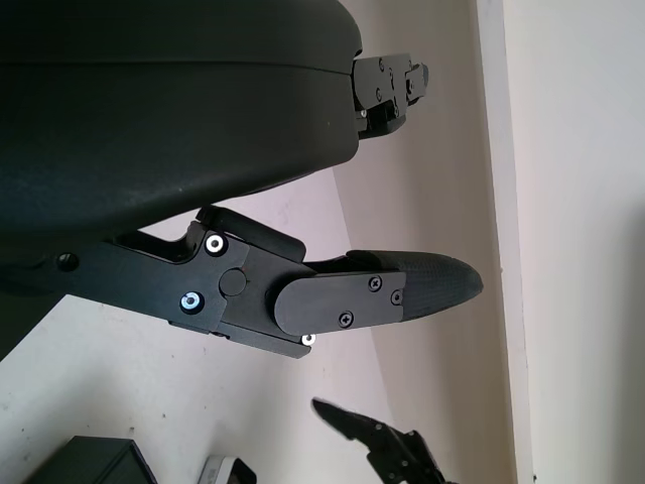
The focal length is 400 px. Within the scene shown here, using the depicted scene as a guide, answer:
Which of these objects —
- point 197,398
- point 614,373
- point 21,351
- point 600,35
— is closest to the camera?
point 21,351

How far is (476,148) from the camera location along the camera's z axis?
0.440 metres

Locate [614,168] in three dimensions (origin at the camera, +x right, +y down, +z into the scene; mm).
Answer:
(340, -81, 455)

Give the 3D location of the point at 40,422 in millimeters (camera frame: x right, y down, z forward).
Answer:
(-124, 82, 173)

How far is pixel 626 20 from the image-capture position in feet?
1.307

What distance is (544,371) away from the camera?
0.599 metres

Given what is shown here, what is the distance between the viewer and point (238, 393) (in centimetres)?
31.0

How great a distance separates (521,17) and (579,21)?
57 millimetres

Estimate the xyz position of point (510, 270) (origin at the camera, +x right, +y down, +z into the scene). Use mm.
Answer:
(231, 40, 482)

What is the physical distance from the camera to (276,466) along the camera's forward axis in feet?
1.135

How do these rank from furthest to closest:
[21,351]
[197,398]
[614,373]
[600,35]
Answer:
[614,373], [600,35], [197,398], [21,351]

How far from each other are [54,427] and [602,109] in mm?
550

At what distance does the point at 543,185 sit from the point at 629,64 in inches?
5.73

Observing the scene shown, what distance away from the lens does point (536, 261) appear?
52.6 cm

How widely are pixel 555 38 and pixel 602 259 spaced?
27.8cm

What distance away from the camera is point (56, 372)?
18.4 cm

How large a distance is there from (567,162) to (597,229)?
9.8 centimetres

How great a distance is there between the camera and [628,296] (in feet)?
1.696

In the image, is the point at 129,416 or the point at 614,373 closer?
the point at 129,416

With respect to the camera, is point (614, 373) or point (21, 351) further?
point (614, 373)

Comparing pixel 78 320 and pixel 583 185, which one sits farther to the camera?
pixel 583 185

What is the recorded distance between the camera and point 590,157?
455 millimetres

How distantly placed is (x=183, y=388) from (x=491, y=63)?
40.1cm
